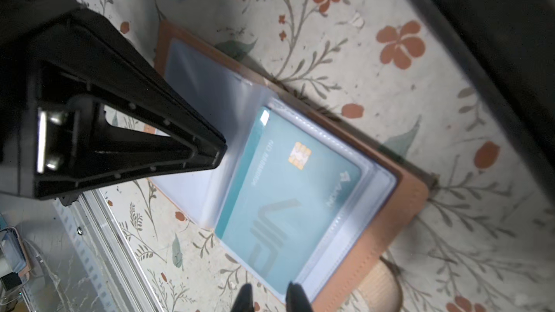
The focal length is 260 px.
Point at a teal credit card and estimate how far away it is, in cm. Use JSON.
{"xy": [294, 182], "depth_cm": 12.6}
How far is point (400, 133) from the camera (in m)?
0.10
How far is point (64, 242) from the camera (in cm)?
34.7
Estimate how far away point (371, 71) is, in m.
0.11
